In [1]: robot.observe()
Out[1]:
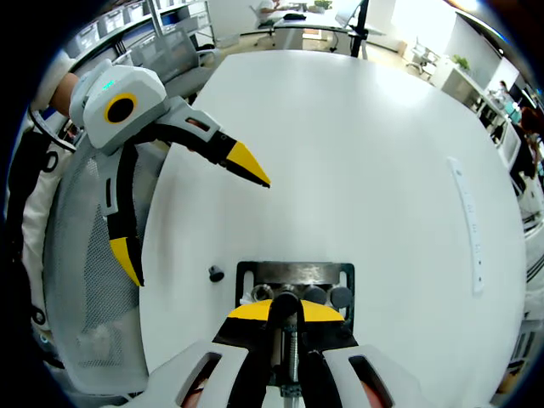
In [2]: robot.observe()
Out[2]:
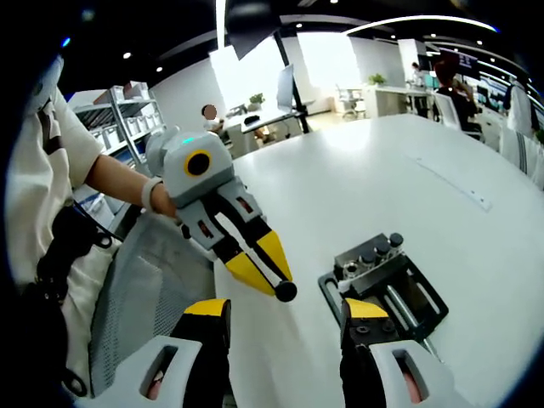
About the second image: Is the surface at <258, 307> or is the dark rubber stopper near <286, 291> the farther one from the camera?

surface at <258, 307>

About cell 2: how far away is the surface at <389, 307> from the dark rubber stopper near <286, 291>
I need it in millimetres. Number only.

133

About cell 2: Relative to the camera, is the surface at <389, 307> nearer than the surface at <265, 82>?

Yes

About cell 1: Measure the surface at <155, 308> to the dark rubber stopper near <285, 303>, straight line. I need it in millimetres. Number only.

201

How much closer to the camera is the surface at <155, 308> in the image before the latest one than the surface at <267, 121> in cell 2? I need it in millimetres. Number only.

577

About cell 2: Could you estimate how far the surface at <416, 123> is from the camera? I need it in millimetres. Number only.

639

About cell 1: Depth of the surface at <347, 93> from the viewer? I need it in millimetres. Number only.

315

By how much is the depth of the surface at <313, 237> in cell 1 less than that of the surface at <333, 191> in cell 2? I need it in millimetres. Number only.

175

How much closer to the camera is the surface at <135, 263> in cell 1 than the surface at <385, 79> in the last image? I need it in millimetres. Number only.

2557

